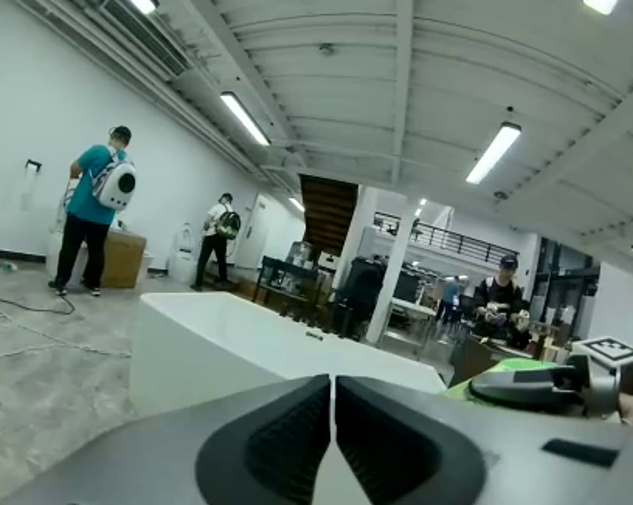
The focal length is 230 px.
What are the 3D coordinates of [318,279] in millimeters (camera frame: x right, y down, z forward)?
(37, 455, 3884)

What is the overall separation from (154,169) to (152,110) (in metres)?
0.897

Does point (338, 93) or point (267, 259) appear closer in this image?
point (338, 93)

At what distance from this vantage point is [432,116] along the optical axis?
2294mm

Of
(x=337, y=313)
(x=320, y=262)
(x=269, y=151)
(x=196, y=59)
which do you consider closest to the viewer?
(x=196, y=59)

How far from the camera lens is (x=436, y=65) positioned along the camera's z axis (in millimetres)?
1611

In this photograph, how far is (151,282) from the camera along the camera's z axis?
310.0cm

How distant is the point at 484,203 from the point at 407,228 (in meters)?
1.541

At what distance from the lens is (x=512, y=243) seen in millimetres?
6616

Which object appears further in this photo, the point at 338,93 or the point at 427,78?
the point at 338,93

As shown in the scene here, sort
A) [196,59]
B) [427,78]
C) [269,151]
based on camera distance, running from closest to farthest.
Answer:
[427,78] → [196,59] → [269,151]

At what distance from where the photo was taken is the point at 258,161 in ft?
16.142

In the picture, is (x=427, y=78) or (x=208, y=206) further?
(x=208, y=206)

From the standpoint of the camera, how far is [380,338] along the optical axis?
11.723 ft

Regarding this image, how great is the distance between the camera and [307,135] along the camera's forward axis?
368.0 centimetres

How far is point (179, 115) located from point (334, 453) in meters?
4.410

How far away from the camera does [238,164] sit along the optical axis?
4.926 meters

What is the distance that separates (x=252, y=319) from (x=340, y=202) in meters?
4.124

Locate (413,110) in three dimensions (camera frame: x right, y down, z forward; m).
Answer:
(1.085, -1.631, 2.314)

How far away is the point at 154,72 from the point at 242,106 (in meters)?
1.260

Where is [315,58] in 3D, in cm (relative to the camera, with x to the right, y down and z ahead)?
(-2.8, -198.4, 199.6)

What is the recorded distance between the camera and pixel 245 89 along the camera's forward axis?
2.770 metres

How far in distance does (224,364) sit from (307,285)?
11.105 feet
